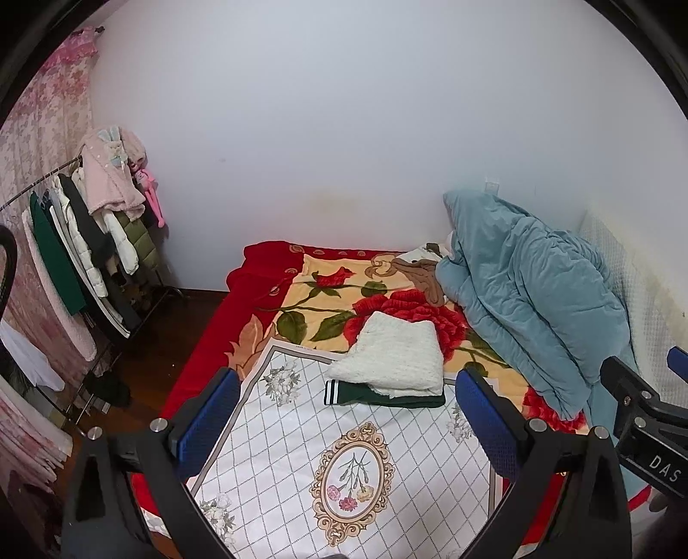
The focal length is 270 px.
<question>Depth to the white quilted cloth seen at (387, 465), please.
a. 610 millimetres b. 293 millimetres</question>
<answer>a. 610 millimetres</answer>
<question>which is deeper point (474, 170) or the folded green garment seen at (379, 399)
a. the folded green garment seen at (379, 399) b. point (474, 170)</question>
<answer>b. point (474, 170)</answer>
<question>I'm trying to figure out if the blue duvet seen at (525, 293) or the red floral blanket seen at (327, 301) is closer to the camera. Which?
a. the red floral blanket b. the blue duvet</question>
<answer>b. the blue duvet</answer>
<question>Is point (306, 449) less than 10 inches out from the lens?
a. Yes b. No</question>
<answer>b. No</answer>
